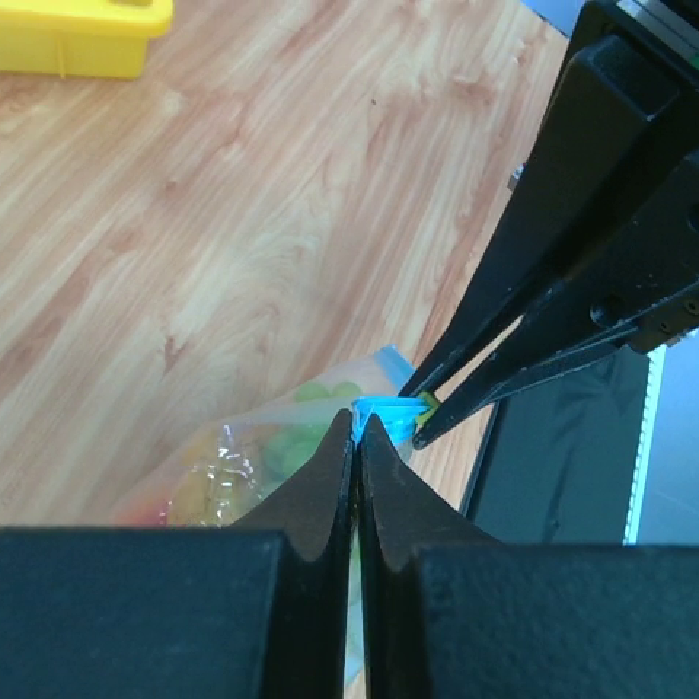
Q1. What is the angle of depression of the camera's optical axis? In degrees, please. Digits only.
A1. 61

